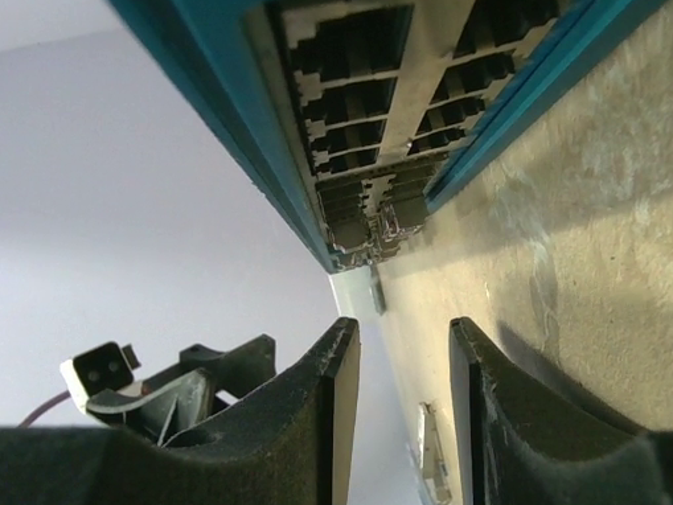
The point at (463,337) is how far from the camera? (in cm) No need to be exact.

about 12 centimetres

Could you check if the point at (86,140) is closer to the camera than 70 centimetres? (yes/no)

no

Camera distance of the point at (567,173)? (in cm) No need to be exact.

about 8 centimetres

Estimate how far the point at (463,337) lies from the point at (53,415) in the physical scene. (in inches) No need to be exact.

about 35 inches

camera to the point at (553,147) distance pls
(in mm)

about 84 millimetres

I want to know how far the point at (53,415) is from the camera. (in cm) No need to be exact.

about 87 centimetres

